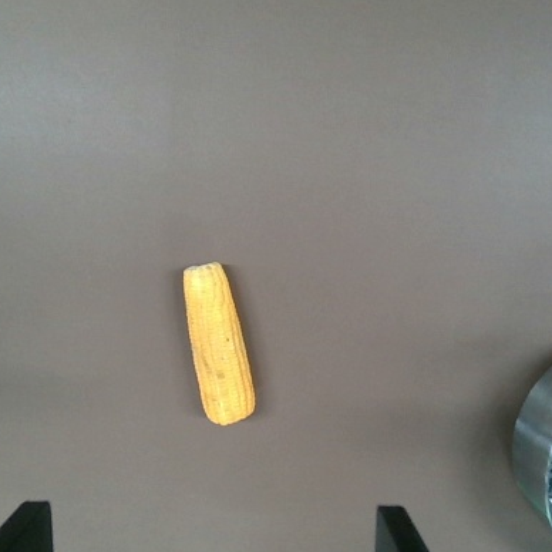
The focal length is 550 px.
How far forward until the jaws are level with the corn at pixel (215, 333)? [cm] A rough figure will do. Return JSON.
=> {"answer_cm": 34}
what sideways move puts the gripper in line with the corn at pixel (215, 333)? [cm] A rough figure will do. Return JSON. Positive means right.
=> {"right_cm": -2}
